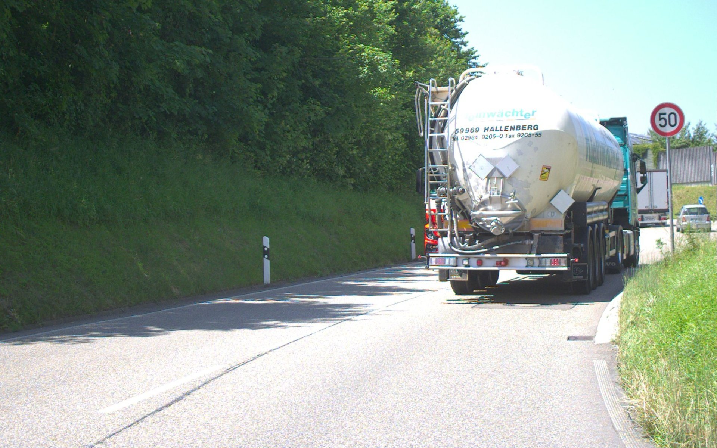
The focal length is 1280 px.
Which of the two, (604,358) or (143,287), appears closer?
(604,358)

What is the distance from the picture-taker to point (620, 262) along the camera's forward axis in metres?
29.5

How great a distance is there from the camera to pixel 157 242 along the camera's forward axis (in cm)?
2502

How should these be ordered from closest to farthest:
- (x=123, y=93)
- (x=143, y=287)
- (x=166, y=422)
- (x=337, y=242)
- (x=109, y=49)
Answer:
(x=166, y=422) < (x=143, y=287) < (x=109, y=49) < (x=123, y=93) < (x=337, y=242)

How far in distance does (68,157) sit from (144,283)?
440 cm

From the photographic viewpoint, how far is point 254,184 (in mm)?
33164

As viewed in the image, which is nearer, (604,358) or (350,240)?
(604,358)

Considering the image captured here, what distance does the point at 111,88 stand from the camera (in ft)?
98.5

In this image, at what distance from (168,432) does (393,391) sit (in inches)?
104

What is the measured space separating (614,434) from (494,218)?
1159 cm

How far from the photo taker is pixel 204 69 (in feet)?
110

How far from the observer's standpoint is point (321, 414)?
9.63m

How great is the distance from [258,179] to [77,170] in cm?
889

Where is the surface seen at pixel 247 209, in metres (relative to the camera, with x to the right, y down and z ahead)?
(-2.70, -0.24, 31.61)

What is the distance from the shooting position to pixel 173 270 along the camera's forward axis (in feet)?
79.8

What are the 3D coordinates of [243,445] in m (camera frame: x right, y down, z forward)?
(-0.74, 1.48, 8.39)

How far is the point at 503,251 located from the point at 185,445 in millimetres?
12519

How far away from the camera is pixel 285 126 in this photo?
125ft

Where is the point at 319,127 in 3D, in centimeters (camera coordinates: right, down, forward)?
(-117, -293, 4093)

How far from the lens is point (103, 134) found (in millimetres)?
29296

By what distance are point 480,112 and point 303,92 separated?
1939cm

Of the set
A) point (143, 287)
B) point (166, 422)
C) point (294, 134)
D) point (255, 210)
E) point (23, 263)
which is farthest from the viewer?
point (294, 134)
